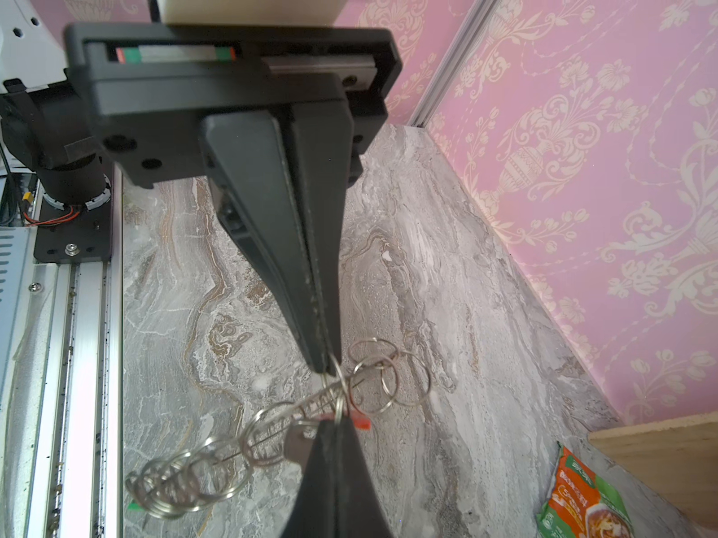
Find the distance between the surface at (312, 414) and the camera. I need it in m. About 0.348 m
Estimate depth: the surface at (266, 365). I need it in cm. About 36.0 cm
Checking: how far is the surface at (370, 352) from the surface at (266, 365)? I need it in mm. About 145 mm
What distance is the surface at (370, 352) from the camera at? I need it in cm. About 42.9 cm
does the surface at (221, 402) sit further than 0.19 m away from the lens Yes
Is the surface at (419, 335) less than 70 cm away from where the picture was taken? Yes
